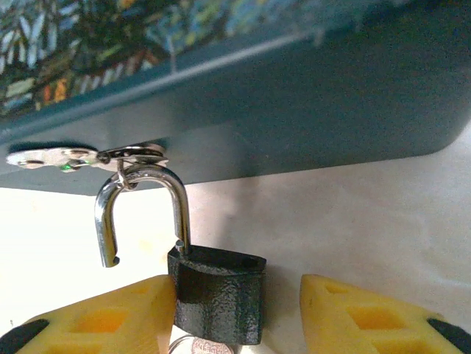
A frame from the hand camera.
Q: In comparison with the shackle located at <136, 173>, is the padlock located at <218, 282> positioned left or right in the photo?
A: right
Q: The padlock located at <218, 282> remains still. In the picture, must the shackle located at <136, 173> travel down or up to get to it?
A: down
